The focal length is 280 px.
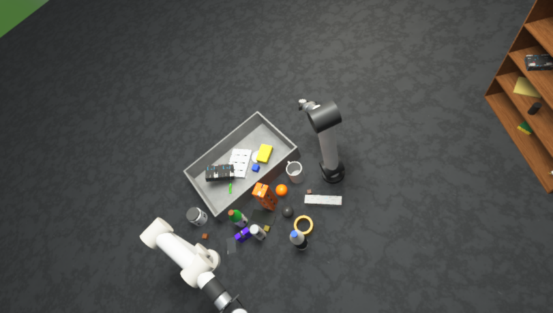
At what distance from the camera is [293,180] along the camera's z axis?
1.619 meters

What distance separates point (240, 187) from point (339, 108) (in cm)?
80.6

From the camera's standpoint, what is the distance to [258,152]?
1.761m

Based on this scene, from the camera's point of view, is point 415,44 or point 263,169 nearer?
point 263,169

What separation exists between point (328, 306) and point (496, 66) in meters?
1.673

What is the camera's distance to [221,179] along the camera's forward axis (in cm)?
170.4

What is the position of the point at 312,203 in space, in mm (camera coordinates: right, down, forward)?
(194, 250, 1525)

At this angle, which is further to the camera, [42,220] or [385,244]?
[42,220]

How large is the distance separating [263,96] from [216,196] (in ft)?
2.598

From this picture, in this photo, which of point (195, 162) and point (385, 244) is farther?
point (195, 162)

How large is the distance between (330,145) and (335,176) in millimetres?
355

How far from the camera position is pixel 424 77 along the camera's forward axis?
178.3 cm

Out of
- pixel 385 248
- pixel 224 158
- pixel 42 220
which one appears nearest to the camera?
pixel 385 248

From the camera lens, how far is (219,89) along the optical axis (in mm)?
2209

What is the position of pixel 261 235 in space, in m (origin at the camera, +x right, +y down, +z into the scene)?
(-0.076, 0.410, 1.483)

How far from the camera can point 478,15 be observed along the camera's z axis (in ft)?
6.275

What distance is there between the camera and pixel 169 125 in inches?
84.91

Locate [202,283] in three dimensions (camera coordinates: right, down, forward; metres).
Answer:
(-0.295, 0.508, 1.133)

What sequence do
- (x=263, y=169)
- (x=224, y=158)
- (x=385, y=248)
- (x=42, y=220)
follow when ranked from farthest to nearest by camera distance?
(x=42, y=220) → (x=224, y=158) → (x=263, y=169) → (x=385, y=248)

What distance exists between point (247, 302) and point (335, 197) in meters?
0.687

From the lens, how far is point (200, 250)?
54.98 inches

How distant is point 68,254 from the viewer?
1.816 meters

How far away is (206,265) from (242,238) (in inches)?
15.42
